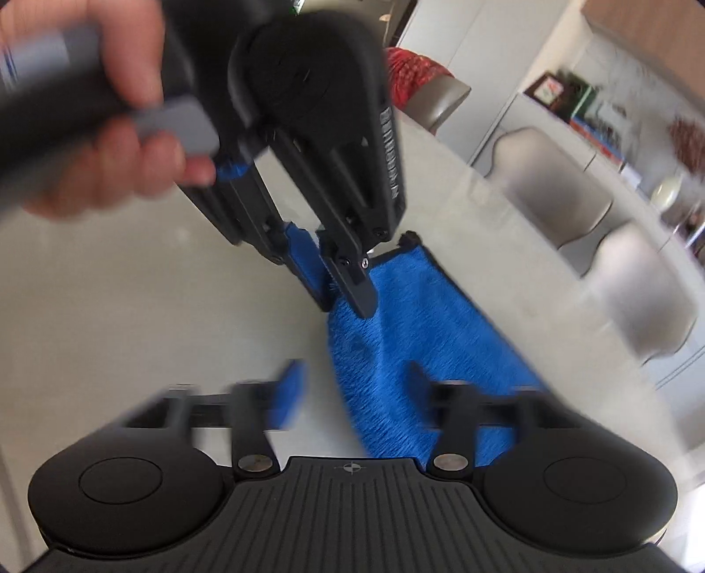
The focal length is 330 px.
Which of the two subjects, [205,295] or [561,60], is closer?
[205,295]

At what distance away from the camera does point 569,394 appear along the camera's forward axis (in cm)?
27.2

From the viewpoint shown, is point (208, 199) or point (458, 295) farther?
point (458, 295)

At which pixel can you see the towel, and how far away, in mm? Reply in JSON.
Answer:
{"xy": [419, 344], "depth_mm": 226}

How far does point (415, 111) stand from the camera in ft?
3.240

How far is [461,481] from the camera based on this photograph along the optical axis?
0.169 feet

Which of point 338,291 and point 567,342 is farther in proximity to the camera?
point 567,342

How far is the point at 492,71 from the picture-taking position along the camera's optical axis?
1098mm

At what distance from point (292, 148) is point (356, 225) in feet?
0.131

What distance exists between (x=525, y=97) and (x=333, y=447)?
141.7 centimetres

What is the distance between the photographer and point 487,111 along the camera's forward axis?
46.63 inches

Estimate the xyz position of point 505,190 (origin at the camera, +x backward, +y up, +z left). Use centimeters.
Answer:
(-103.0, 36.1, -52.2)

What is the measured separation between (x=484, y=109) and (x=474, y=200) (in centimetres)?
103.0

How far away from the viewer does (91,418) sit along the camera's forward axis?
0.117 meters

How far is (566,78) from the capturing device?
100.3 cm

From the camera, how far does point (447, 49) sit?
47.92 inches

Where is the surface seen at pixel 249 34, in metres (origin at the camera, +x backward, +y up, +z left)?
(-0.074, 0.079, 0.032)

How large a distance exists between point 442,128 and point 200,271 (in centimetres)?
148.6
